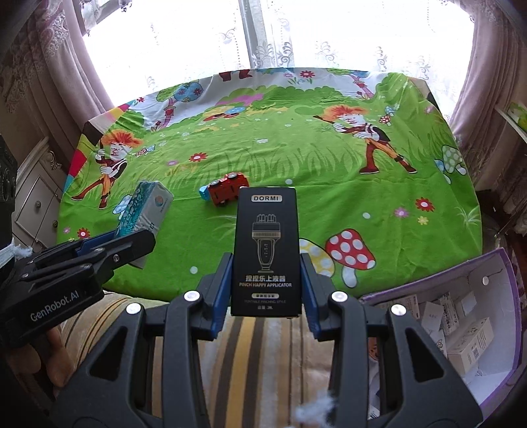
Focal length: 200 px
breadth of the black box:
0.04 m.
